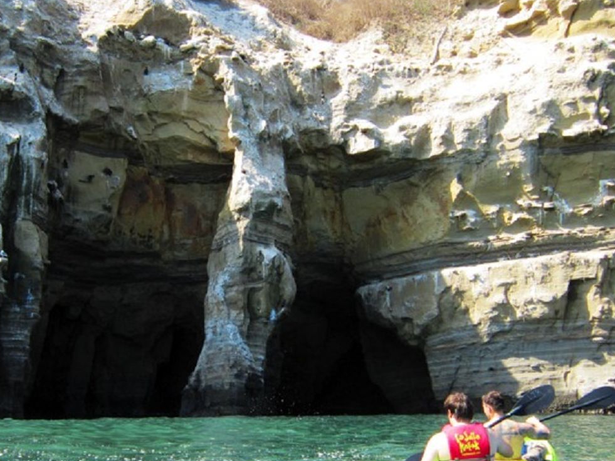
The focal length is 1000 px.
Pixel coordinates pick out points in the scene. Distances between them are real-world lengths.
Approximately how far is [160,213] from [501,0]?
9298mm

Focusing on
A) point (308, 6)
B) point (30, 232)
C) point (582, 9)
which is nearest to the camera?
point (30, 232)

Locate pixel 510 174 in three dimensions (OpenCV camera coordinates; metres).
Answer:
(4.16, -1.15, 20.82)

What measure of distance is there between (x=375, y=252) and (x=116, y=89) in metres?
6.64

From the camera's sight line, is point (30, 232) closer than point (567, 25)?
Yes

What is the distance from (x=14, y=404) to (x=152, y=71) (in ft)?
25.4

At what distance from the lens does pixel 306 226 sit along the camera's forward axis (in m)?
22.4

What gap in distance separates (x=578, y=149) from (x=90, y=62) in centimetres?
1015

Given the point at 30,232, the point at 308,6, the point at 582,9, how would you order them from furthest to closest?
the point at 308,6, the point at 582,9, the point at 30,232

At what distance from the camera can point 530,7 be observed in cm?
2276

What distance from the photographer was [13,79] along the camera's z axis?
18.8 m

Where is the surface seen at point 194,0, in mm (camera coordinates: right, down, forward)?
(-2784, -5630, 24438)

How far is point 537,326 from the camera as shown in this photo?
66.2 feet

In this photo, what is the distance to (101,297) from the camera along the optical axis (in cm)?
2236

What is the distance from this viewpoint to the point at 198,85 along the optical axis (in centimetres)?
2088

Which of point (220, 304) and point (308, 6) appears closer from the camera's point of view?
point (220, 304)

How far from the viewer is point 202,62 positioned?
2087cm

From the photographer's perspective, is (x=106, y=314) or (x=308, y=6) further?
(x=308, y=6)

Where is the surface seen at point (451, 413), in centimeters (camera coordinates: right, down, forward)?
(113, 145, 791)

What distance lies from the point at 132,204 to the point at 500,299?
26.3ft

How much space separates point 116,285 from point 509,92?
31.5 ft

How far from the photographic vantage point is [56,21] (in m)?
20.9

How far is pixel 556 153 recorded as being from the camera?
2084cm
